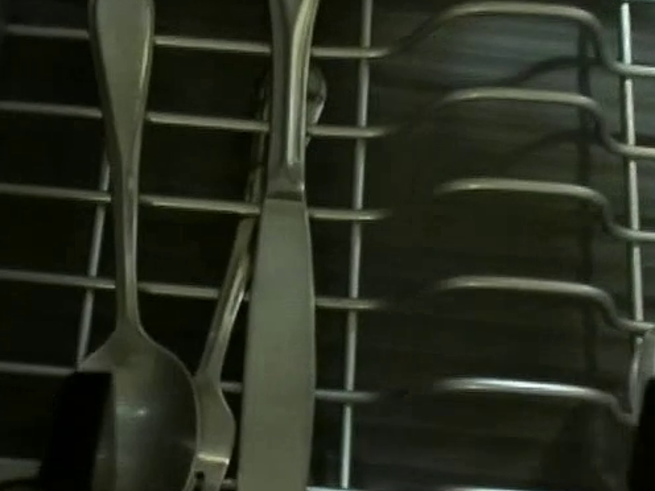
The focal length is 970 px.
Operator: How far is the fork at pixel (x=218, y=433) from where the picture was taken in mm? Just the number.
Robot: 288
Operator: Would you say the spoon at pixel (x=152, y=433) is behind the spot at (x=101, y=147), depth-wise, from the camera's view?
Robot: no
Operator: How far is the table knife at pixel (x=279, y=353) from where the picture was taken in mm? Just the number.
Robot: 301
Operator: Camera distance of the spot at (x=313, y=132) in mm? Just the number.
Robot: 335
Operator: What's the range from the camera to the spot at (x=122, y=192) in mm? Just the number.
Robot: 306
